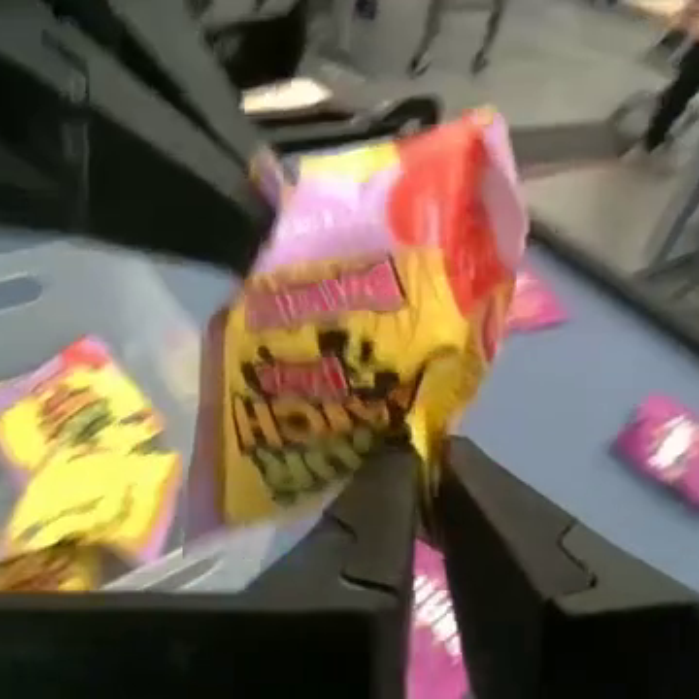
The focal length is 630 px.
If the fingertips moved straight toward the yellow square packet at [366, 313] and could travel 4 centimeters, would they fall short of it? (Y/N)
N.

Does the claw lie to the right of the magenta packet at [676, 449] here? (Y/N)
N.

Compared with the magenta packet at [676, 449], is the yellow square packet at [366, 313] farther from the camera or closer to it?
Closer.

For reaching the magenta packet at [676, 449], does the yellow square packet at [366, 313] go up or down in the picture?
Down.

